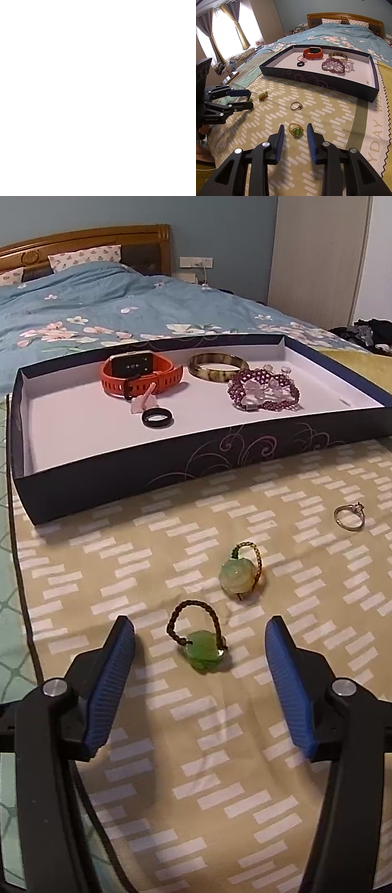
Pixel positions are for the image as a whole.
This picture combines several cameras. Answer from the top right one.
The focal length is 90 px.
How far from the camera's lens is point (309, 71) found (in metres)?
0.23

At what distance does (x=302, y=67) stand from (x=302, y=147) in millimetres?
203

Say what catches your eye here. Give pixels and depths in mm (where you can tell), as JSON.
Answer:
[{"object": "black ring", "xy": [301, 64]}, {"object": "purple beaded bracelet", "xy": [333, 66]}, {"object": "orange watch", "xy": [313, 53]}, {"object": "small stone", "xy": [296, 105], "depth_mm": 161}, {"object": "dark blue tray", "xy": [324, 78], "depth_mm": 159}, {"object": "brown bangle", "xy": [337, 56]}]

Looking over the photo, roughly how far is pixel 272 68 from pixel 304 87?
0.326ft

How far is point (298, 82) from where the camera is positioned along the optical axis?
0.20m

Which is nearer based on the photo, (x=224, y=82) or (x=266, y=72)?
(x=266, y=72)

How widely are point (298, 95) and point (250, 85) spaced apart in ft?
0.52

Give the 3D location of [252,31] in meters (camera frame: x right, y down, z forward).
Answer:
(-1.112, -1.832, 1.864)

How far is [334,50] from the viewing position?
0.26 metres

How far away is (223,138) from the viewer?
14.2 cm

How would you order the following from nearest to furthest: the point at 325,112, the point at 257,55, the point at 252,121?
1. the point at 325,112
2. the point at 252,121
3. the point at 257,55

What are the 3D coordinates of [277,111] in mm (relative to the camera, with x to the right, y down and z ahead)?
(-30, 24, 162)

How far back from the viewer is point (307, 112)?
5.74 inches

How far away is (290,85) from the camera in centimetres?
20.6

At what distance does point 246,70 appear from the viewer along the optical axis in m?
0.35

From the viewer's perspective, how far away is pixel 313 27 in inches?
69.20

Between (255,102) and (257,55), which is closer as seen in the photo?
(255,102)
